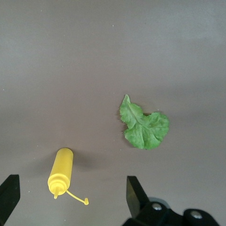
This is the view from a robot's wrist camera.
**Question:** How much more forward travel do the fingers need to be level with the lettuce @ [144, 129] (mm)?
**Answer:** 325 mm

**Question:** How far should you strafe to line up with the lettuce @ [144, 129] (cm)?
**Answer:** 17.0 cm right

